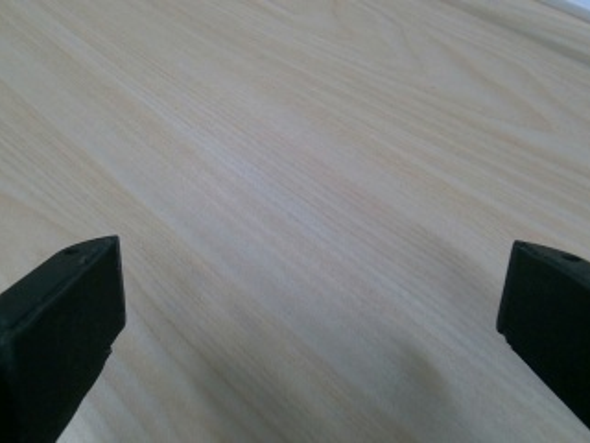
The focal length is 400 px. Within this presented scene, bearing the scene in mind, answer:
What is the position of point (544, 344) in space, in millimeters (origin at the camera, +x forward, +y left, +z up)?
(80, -48, -24)

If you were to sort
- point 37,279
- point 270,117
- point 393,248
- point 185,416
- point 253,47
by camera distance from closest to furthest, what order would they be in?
point 37,279 < point 185,416 < point 393,248 < point 270,117 < point 253,47

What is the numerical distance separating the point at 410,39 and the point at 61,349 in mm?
193

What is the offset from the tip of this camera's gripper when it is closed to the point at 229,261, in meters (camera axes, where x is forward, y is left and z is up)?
(0.021, 0.024, -0.007)

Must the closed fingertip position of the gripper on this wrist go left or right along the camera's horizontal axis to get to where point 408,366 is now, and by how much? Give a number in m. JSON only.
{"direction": "right", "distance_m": 0.031}

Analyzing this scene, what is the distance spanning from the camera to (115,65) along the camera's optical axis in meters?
0.18

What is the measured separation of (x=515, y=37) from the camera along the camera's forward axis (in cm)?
19.6

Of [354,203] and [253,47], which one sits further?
[253,47]

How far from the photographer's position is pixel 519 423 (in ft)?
0.37

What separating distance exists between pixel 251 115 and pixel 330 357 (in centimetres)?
10.1

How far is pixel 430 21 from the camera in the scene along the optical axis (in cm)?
20.1

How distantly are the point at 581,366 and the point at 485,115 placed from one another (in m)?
0.12

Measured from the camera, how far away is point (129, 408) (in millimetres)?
110

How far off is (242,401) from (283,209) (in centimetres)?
6.5

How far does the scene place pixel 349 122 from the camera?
0.17 metres

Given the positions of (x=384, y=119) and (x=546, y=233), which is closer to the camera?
(x=546, y=233)

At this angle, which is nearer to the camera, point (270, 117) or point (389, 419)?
point (389, 419)

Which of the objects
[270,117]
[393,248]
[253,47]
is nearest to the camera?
[393,248]

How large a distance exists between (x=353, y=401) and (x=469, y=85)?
140 mm

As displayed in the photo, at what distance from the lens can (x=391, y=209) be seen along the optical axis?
0.15 metres

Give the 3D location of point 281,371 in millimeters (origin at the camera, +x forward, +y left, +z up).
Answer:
(117, 4, -44)

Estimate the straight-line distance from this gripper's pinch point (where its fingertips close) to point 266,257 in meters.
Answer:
0.03

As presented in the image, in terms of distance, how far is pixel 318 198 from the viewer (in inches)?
5.80

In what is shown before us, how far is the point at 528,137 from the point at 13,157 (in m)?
0.21

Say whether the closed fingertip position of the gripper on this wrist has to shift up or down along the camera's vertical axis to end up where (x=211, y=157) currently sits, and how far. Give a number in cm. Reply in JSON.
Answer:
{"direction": "up", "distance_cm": 3.1}

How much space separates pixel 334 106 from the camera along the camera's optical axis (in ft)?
0.56

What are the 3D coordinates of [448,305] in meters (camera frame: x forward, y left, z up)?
(0.129, -0.048, -0.026)
